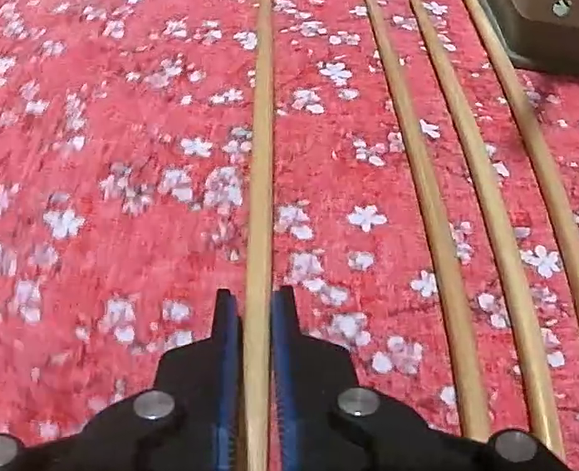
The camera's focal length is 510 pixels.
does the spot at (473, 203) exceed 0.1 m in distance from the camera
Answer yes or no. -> Yes.
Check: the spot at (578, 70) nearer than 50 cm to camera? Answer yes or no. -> Yes.
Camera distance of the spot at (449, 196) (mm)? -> Somewhere near 157 mm.
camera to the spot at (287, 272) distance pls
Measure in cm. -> About 14.1 cm from the camera.
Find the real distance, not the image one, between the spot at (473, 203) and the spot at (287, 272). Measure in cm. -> Roughly 6.4 cm in a straight line.
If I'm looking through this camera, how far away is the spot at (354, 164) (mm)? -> I'd estimate 163 mm.
